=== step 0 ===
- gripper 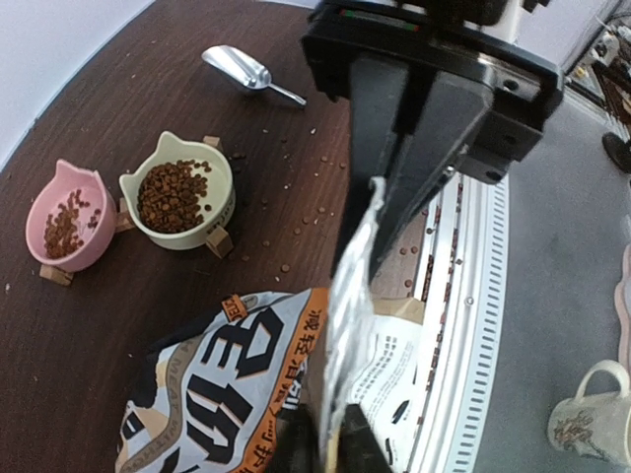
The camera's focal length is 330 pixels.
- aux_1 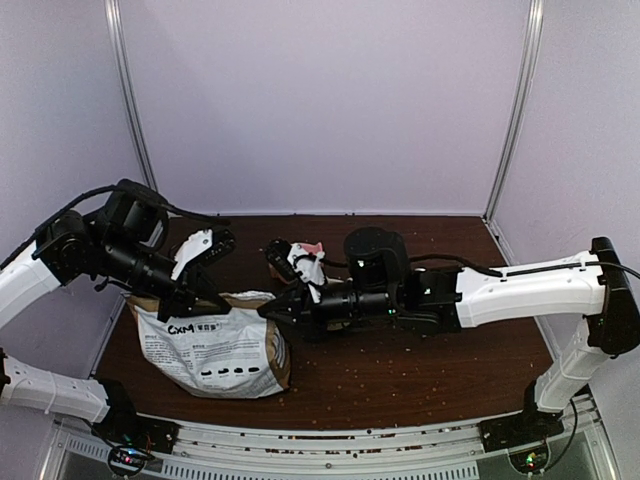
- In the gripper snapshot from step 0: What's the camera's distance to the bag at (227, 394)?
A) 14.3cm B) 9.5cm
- A
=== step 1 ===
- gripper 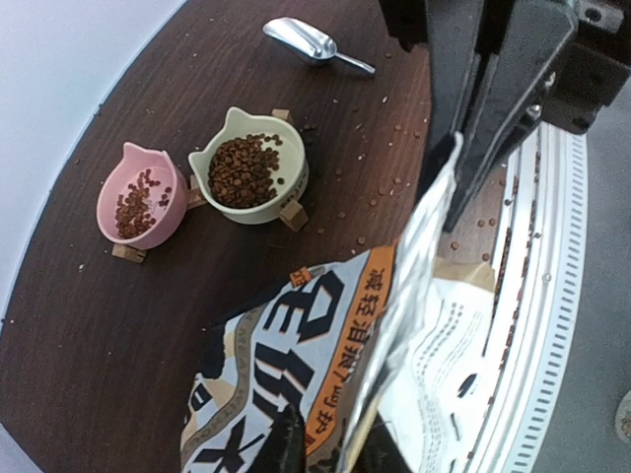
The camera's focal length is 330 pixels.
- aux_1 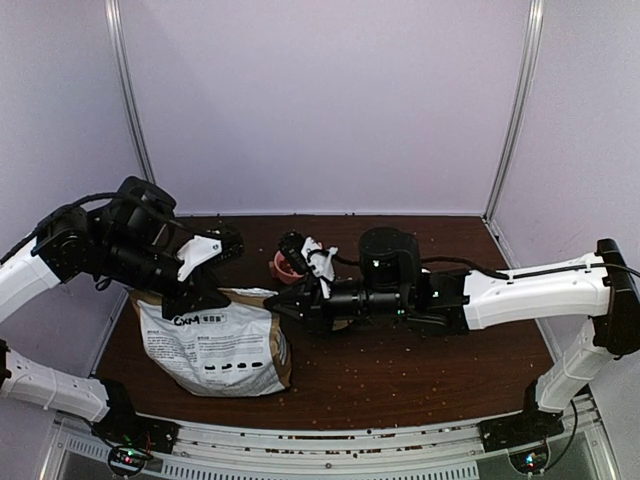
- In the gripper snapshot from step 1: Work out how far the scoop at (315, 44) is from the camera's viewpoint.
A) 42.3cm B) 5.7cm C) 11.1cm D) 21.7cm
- A
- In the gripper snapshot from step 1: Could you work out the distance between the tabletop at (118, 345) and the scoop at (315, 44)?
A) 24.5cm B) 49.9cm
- B
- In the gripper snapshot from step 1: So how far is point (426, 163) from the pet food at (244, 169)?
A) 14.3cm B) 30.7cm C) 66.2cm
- B
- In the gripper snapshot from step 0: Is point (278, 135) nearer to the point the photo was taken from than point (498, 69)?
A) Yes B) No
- B
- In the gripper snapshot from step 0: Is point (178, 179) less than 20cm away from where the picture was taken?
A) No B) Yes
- A
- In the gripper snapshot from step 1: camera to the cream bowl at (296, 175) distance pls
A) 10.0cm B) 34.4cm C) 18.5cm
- B
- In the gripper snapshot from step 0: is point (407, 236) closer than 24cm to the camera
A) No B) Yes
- A
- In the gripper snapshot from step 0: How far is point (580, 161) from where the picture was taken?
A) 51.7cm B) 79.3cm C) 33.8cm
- A
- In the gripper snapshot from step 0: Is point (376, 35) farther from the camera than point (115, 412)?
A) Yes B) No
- B
